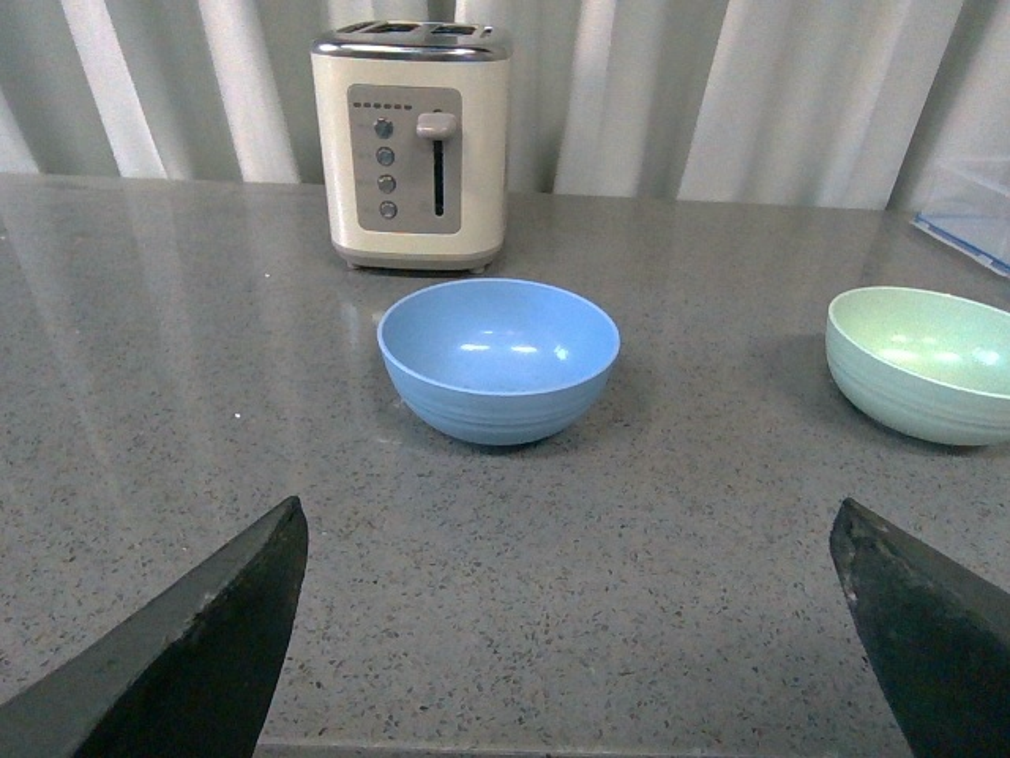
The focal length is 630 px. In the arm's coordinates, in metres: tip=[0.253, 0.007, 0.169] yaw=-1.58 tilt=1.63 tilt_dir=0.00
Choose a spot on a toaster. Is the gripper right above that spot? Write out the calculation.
Toaster: at (412, 93)
Where the gripper would land: below the image
Error right in the image ≈ -0.079 m
Error up in the image ≈ 0.431 m
Image right, in the arm's axes = (cos(yaw), sin(yaw)) = (cos(-1.58), sin(-1.58)) = (-0.009, -1.000)
Image up, in the arm's axes = (-sin(yaw), cos(yaw)) = (1.000, -0.009)
Move = error right · image right + error up · image up = -0.079 · (-0.009, -1.000) + 0.431 · (1.000, -0.009) = (0.432, 0.075) m
New position = tip + move = (0.253, 0.007) + (0.432, 0.075) = (0.685, 0.082) m
Length of the move = √(0.432² + 0.075²) = 0.438 m
Lined up (within 0.02 m)? 0.438 ≥ 0.02, so no
